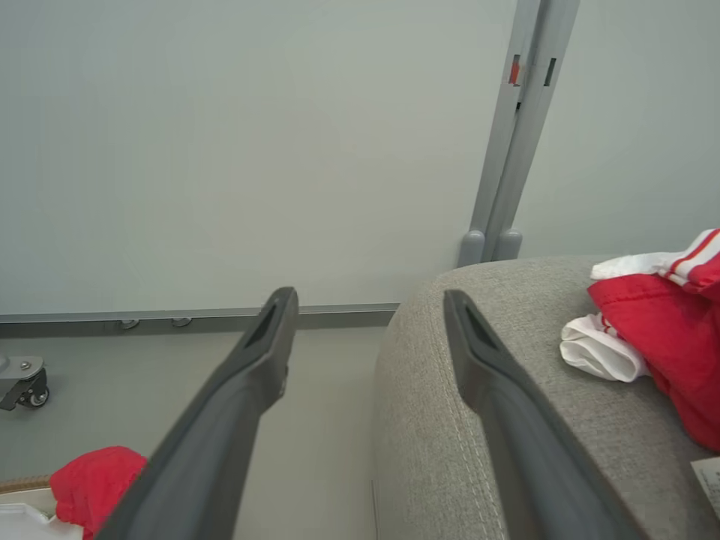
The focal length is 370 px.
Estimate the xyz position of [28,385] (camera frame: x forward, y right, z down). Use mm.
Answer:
(559, -527, 184)

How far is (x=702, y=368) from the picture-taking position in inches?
7.26

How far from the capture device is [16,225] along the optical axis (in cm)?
55.0

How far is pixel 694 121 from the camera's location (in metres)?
0.54

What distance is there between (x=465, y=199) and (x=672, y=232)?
0.41 m

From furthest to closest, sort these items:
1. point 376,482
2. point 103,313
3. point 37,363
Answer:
point 103,313
point 37,363
point 376,482

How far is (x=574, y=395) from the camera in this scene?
224mm

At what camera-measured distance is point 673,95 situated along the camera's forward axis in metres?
0.52

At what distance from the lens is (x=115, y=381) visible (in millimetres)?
634

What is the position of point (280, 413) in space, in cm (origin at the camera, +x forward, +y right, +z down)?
(59.3, -12.8, 23.4)

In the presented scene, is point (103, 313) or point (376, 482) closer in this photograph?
point (376, 482)

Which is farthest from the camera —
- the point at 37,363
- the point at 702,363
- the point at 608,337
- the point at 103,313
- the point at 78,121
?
the point at 103,313

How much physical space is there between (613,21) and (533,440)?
60.8cm

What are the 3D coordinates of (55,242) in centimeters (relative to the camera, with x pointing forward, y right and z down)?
(57.3, -49.1, -4.4)

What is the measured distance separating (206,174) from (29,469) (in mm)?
500

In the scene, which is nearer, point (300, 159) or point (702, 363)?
point (702, 363)

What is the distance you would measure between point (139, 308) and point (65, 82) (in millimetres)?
381

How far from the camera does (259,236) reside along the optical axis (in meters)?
0.60

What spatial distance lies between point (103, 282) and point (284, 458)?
0.43m

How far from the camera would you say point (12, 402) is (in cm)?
53.8

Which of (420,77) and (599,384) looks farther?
(420,77)

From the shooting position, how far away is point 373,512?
48.0 centimetres

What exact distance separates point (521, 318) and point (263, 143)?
410mm
